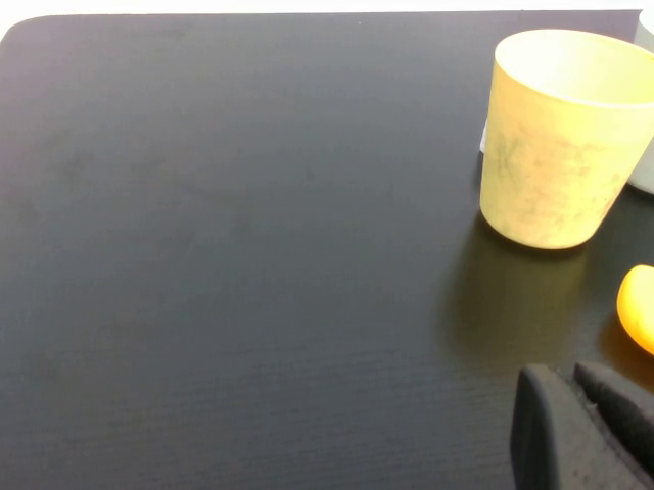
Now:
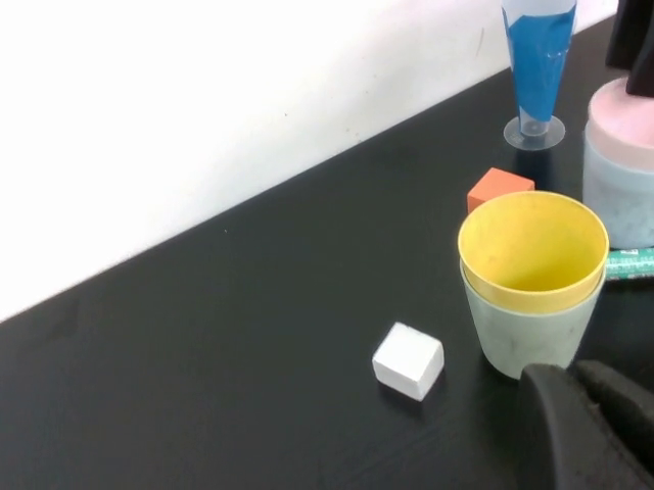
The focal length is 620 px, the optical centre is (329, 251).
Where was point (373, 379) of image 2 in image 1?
[473, 147]
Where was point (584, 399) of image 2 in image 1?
on the gripper
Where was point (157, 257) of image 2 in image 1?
[284, 19]
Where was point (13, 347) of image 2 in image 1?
[119, 31]
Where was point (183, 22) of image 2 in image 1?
out of view
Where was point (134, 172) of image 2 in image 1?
out of view
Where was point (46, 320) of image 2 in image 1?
[158, 25]
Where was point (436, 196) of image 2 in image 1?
hidden
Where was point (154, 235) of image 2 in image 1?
out of view
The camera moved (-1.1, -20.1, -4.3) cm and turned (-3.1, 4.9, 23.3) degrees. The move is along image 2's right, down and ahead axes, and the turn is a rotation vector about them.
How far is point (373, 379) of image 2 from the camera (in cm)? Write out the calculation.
In image 1: (473, 147)
Lens distortion: small
With the camera's turn undone = (473, 147) rotated by (3.1, -4.9, -23.3) degrees = (362, 76)
Shift in y = 76 - 379 = -303 px
Pixels from centre = 76 - 251 = -175 px
Depth = (focal length * move down - pixels from centre * move ahead) / shift = (620 * (-20.1) - (-175) * (-4.3)) / (-303) = (-12462 - 752.5) / (-303) = -13214.5 / (-303) = 43.6 cm
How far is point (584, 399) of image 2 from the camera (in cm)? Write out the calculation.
In image 1: it moves with the camera, so can't triangulate
Depth ≈ 9.8 cm
